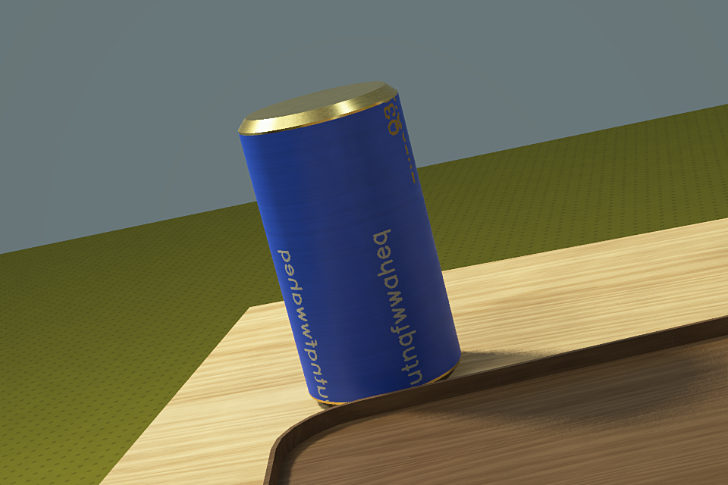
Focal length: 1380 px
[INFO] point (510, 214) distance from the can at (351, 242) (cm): 358.2
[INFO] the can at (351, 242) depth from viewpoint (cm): 53.1
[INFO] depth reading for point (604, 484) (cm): 42.5
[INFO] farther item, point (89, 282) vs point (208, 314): point (89, 282)
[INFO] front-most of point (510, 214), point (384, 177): point (384, 177)
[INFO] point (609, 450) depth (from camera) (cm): 44.8
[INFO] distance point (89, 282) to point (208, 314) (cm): 94.8
